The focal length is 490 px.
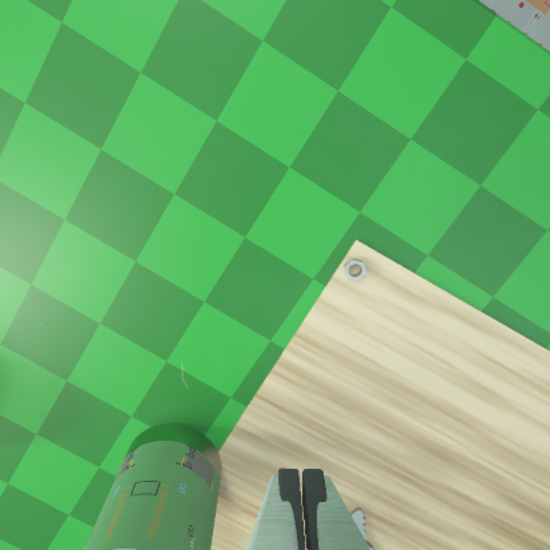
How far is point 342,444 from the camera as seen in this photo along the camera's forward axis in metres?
0.280

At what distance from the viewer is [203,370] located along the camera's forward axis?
0.878 feet

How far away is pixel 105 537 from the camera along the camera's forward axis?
0.205 m

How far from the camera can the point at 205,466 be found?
0.259 metres

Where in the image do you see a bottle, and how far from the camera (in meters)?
[149, 538], 0.202 meters

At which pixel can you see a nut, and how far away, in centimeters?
(357, 275), 24.6 centimeters

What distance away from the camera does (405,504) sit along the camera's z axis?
0.292m

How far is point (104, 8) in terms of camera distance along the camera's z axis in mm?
212

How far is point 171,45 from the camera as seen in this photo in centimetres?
21.7

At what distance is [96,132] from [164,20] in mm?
61

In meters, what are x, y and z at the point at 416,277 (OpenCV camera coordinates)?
(0.071, 0.001, 0.250)

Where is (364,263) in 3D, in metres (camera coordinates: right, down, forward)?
(0.045, -0.006, 0.247)

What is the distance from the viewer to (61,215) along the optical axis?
9.47 inches
